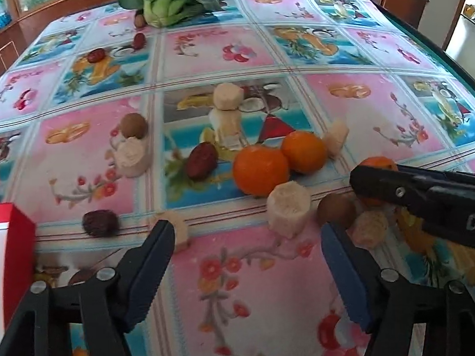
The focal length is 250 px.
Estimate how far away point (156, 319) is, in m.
0.112
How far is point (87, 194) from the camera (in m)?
0.159
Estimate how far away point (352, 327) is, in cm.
11.0
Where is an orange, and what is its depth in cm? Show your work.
Position in the image: (259, 169)
Edge pixels: (232, 169), (289, 172)
Span in pixels = sqrt((289 - 232)**2 + (172 - 169)**2) = 57 px
Actual span ~ 3.5 cm
Depth = focal length * actual span / span in pixels = 250 * 3.5 / 57 = 15.4 cm
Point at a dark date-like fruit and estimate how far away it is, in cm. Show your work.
Position in the image: (202, 160)
Edge pixels: (188, 177), (214, 146)
Span in pixels = sqrt((214 - 188)**2 + (177 - 146)**2) = 40 px
Actual span ~ 2.8 cm
Depth = focal length * actual span / span in pixels = 250 * 2.8 / 40 = 17.5 cm
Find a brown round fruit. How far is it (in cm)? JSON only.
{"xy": [134, 125], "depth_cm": 18.2}
